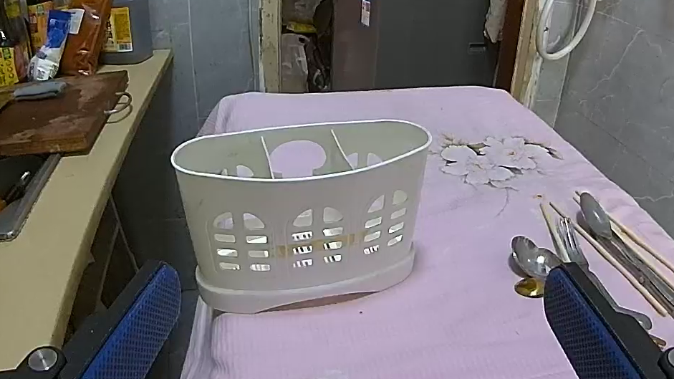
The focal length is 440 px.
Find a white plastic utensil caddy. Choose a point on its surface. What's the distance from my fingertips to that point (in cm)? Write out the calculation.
Where the fingertips would meet: pixel (361, 254), depth ≈ 13.1 cm
White plastic utensil caddy: pixel (276, 240), depth ≈ 29.6 cm
Forward = object depth − fingertip depth = 29.6 − 13.1 = 16.5 cm
Right of the fingertips ≈ -5.9 cm
Down from the fingertips ≈ 3.5 cm
Straight-line distance = √(forward² + right² + down²) = √(16.5² + (-5.9)² + 3.5²) = 17.9 cm
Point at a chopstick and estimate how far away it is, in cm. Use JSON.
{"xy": [578, 227], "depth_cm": 42.9}
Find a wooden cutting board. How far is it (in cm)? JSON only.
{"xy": [65, 123], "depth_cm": 50.6}
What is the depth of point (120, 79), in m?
0.658
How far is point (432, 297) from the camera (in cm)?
34.8
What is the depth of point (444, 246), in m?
0.407
